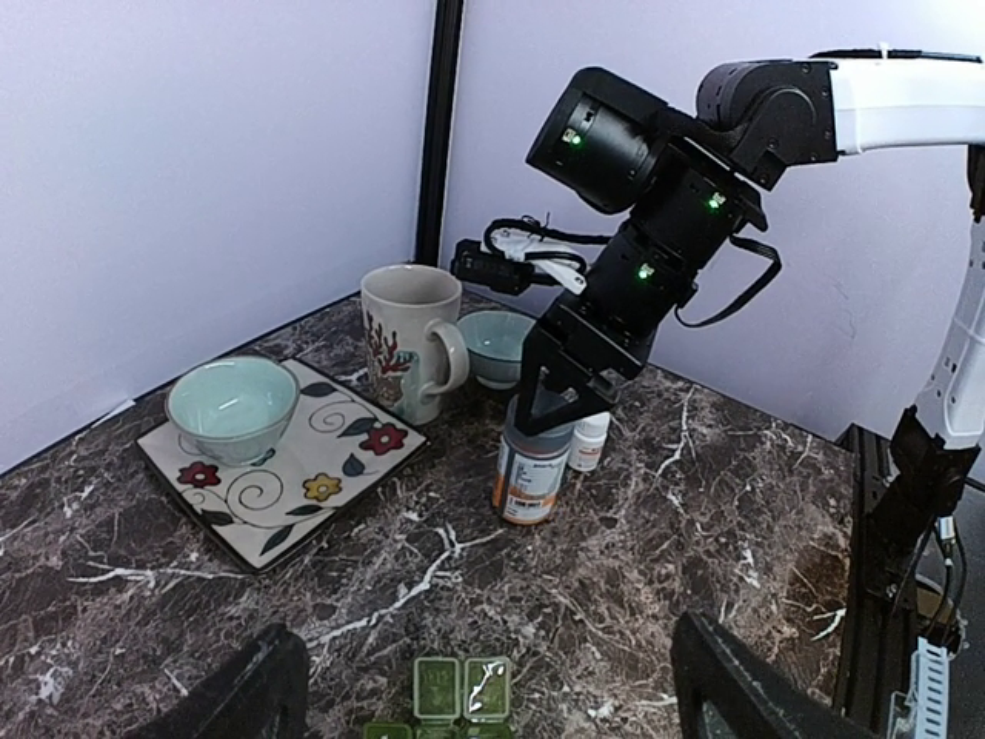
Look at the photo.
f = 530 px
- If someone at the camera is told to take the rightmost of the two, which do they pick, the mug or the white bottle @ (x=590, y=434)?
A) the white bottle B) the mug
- A
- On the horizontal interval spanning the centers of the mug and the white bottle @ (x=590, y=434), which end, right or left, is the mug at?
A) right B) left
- B
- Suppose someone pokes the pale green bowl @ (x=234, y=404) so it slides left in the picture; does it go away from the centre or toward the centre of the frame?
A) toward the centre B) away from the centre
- B
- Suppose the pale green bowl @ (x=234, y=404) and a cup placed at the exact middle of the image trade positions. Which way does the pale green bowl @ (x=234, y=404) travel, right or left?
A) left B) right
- B
